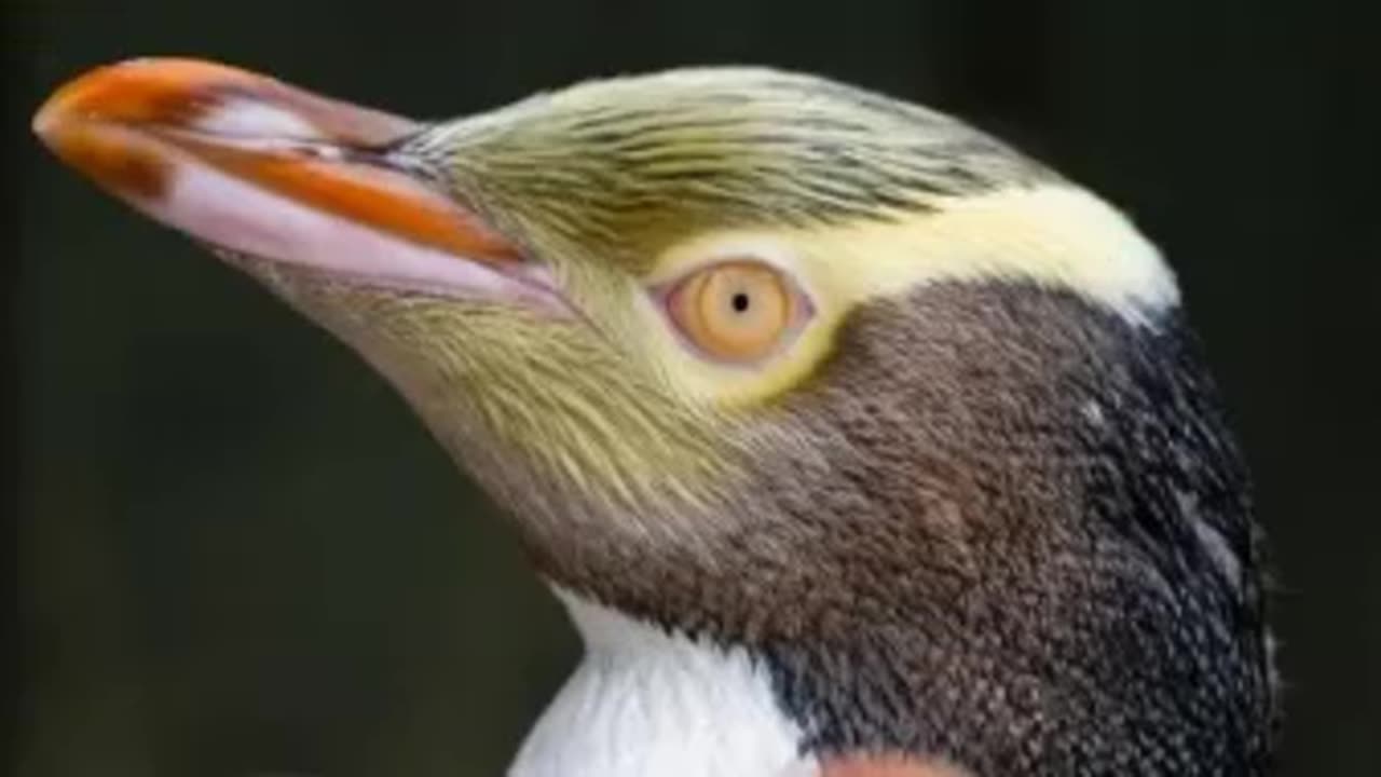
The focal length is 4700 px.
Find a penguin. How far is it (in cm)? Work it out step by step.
Location: (768, 408)
Endpoints: (101, 69), (1271, 669)
Span in pixels = sqrt((1271 - 101)^2 + (669 - 69)^2) = 1315 px
True span: about 17.0 cm
Distance from the camera = focal length * true span / span in pixels = 4700 * 17.0 / 1315 = 60.8 cm
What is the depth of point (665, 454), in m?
0.608
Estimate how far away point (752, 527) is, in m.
0.606
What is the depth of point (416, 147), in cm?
62.0
